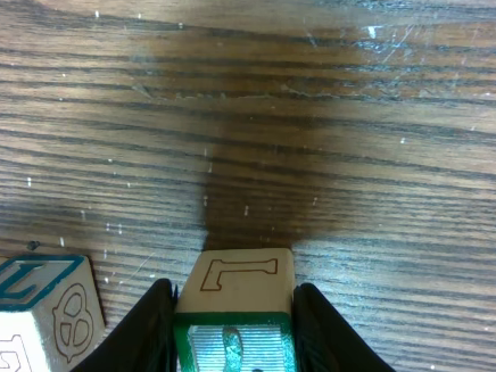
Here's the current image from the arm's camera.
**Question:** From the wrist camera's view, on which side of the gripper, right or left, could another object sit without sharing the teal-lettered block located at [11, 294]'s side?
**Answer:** right

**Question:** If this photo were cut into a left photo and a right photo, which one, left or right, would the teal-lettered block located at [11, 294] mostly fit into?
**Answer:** left

